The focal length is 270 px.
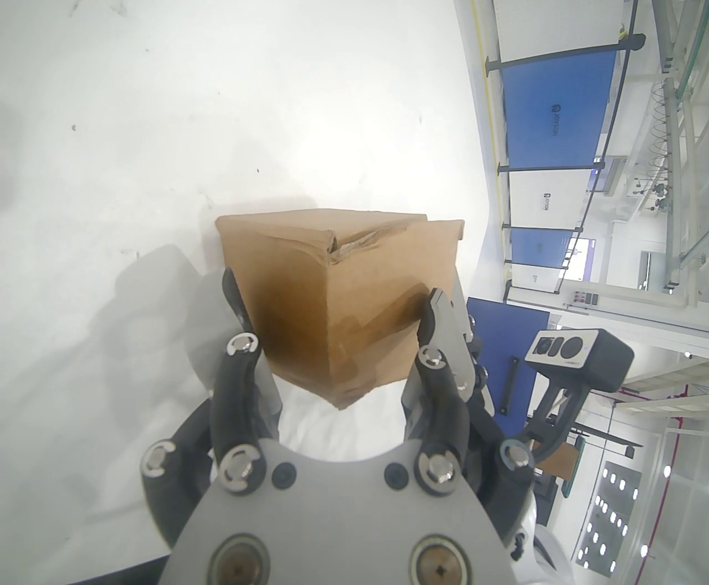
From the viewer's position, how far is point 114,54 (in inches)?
3.61

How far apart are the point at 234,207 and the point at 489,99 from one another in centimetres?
356.6

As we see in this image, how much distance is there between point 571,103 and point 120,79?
3.649 metres

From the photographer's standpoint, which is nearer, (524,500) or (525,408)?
(524,500)

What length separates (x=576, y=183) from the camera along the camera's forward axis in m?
3.090

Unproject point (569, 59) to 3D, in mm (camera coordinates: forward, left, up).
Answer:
(2044, -1945, 2006)

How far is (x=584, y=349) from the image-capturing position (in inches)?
6.77

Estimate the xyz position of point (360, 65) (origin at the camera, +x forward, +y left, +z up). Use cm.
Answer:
(20.5, -1.3, 18.1)

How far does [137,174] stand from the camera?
10.7 centimetres

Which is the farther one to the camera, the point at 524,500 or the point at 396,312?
the point at 396,312

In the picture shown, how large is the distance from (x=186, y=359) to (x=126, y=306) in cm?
4.1

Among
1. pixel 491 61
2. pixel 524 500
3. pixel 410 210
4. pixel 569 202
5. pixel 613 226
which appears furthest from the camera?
pixel 613 226

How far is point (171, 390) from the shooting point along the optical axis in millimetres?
135

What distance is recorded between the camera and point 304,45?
161 mm

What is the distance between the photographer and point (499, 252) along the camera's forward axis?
4456 millimetres

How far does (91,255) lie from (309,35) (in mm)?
181

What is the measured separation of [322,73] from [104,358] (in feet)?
0.689

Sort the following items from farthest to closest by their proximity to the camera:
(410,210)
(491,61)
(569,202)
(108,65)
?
(569,202) > (491,61) > (410,210) > (108,65)

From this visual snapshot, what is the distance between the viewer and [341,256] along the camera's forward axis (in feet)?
0.309

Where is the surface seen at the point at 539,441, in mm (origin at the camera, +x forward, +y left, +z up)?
(179, -138, -106)

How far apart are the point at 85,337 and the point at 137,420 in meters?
0.049

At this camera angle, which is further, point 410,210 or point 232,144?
point 410,210

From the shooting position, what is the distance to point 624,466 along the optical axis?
3.787 m
